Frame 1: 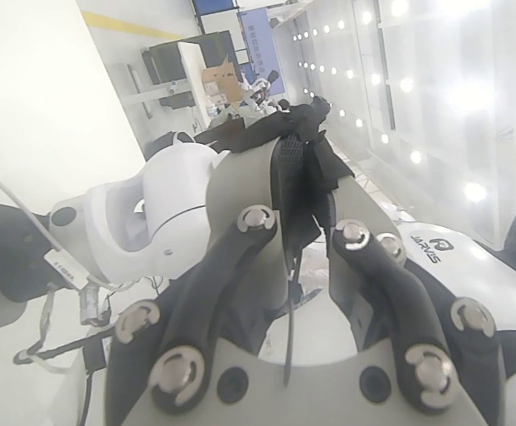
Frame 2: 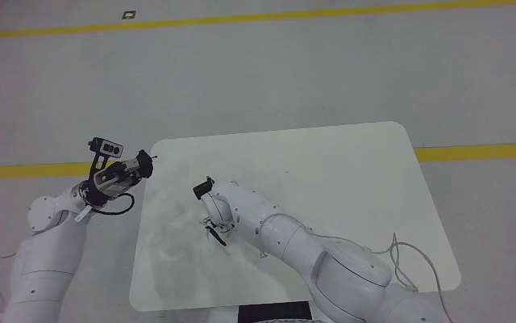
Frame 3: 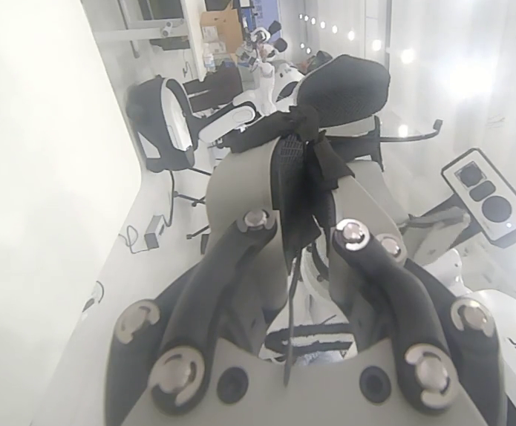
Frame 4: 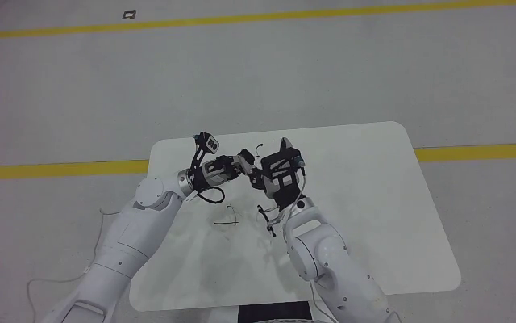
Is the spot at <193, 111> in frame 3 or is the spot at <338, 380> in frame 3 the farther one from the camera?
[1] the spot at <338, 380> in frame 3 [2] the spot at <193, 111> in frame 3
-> [2] the spot at <193, 111> in frame 3
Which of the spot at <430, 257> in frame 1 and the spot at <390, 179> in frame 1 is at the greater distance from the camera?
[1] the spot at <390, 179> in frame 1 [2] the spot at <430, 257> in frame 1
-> [1] the spot at <390, 179> in frame 1
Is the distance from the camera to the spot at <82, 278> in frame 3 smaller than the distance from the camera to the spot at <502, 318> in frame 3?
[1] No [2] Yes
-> [1] No
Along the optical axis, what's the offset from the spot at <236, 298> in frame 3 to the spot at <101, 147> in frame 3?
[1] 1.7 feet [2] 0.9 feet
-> [1] 1.7 feet
